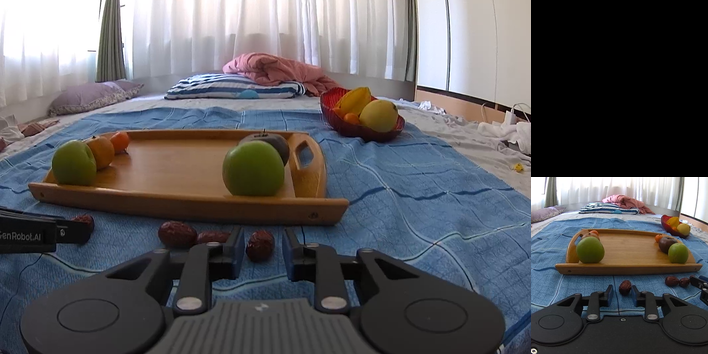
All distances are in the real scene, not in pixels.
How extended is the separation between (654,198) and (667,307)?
6.257 ft

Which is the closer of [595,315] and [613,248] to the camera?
[595,315]

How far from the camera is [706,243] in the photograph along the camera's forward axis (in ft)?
1.642

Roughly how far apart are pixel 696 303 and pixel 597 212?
47.60 inches

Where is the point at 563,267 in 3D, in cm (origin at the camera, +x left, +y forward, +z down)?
(11.2, 18.2, 0.4)

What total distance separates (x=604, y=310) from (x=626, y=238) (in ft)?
0.941

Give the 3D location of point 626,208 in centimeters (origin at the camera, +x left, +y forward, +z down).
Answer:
(-7.1, 103.5, -65.8)

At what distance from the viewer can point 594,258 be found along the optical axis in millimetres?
196

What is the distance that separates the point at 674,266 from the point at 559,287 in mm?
246

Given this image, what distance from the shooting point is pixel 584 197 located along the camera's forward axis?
1320 millimetres

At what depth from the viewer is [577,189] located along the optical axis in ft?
3.994

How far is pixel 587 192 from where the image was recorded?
50.39 inches

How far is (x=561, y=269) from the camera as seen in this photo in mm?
186

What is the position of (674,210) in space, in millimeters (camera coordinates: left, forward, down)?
(-1067, 1541, -1061)

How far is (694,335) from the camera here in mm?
34

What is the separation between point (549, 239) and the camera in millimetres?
331

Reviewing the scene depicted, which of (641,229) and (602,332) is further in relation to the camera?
(641,229)

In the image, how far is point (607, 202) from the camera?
116.3 centimetres

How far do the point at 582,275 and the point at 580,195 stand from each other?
5.539 feet

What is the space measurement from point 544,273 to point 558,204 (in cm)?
174.2

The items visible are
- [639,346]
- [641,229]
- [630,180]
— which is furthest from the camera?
[630,180]

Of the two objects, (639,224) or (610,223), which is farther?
(639,224)

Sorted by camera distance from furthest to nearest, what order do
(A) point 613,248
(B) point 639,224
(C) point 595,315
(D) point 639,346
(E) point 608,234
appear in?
(B) point 639,224 > (E) point 608,234 > (A) point 613,248 > (C) point 595,315 > (D) point 639,346
